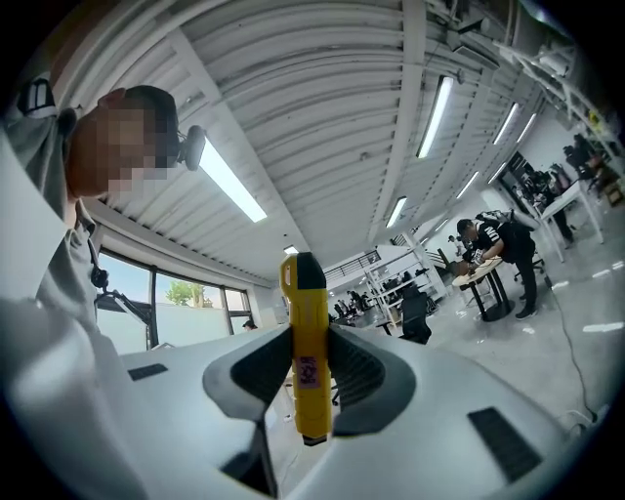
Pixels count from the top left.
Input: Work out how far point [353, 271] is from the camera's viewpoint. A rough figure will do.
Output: 521cm.
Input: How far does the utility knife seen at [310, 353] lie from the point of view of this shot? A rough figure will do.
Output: 10cm.
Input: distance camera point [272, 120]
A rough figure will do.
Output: 116cm.
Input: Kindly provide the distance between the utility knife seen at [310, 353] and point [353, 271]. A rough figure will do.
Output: 538cm.
